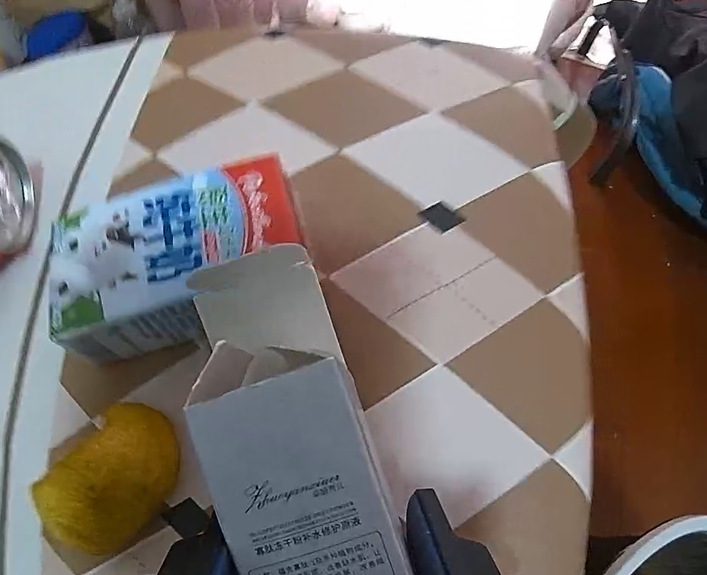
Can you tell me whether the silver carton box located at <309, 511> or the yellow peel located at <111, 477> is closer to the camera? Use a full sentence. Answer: Of the silver carton box located at <309, 511> and the yellow peel located at <111, 477>, the one in front from the camera's view is the silver carton box.
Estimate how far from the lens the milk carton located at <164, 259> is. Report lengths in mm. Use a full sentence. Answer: The camera is separated from the milk carton located at <164, 259> by 136 mm.
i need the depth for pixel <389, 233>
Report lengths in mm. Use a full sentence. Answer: The camera sees pixel <389, 233> at a depth of 176 mm.
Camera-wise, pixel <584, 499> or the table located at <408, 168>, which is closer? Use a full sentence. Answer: For pixel <584, 499> versus the table located at <408, 168>, closer to the camera is pixel <584, 499>.
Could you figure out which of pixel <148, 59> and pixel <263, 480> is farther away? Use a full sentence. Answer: Given pixel <148, 59> and pixel <263, 480>, the farther one from the lens is pixel <148, 59>.
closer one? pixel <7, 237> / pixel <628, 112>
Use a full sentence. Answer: Pixel <7, 237> and pixel <628, 112> differ in depth, and the closer of them is pixel <7, 237>.
